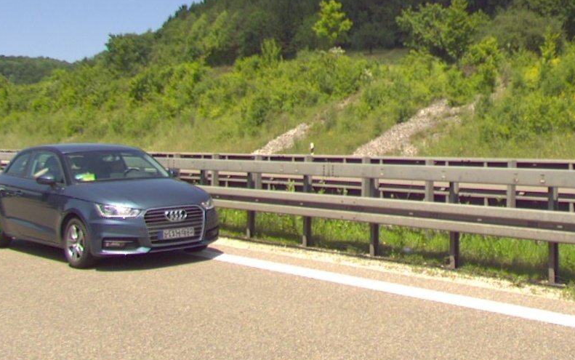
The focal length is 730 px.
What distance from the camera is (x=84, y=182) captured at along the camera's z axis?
10.5 m

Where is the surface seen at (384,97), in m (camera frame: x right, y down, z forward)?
(6.36, -5.21, 46.77)

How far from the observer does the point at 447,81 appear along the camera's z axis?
47.7 m

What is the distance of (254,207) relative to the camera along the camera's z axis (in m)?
10.8

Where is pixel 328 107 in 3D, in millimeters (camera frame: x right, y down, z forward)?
(3026, -5088, 52149)

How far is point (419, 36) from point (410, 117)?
93.1 ft

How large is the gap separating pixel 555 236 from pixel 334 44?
2106 inches

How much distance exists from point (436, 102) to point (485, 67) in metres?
3.87

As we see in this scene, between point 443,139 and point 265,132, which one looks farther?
point 265,132

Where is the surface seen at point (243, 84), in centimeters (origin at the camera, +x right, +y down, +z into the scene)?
(-350, -782, 6188)

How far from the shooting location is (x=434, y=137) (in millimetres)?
39525

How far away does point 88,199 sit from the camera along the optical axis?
8930 millimetres

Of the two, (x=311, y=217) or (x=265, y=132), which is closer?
(x=311, y=217)

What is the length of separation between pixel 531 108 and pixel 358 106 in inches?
586

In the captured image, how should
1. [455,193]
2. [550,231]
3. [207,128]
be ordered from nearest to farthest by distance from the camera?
[550,231], [455,193], [207,128]

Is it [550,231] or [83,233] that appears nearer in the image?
[550,231]

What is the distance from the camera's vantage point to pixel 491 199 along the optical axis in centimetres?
939

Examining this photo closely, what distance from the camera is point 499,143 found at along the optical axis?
34211mm

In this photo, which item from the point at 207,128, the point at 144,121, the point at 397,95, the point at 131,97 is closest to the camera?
the point at 397,95

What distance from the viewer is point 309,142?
150ft

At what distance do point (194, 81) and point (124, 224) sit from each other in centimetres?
5904

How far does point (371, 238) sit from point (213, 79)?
2387 inches

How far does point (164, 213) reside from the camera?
923 cm
